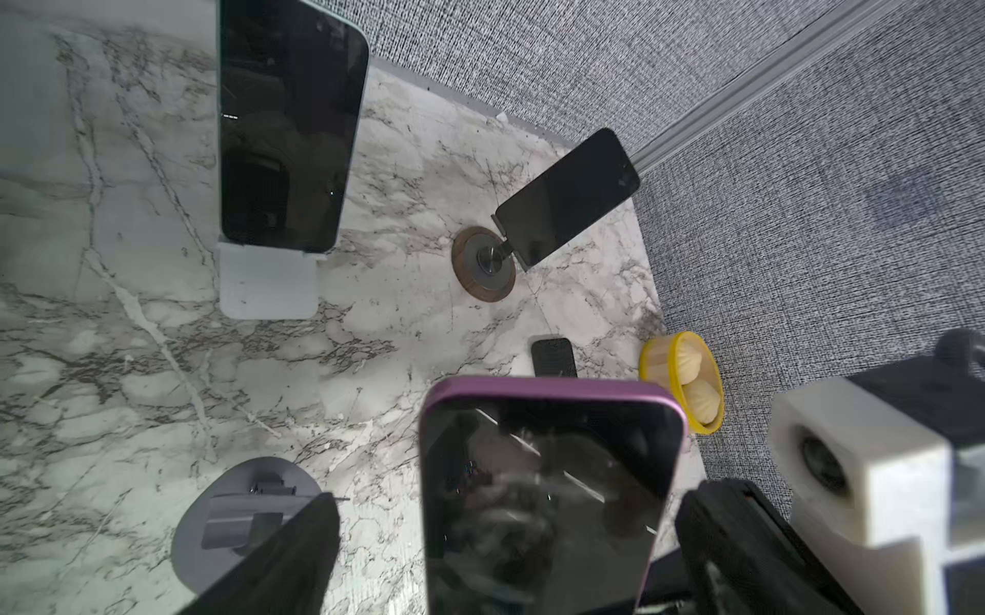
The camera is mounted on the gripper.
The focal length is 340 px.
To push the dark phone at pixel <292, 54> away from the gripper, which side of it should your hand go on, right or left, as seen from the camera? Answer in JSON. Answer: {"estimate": "right"}
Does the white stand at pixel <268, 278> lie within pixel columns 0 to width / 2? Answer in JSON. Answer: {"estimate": "yes"}
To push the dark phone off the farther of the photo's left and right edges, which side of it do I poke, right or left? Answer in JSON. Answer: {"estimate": "left"}
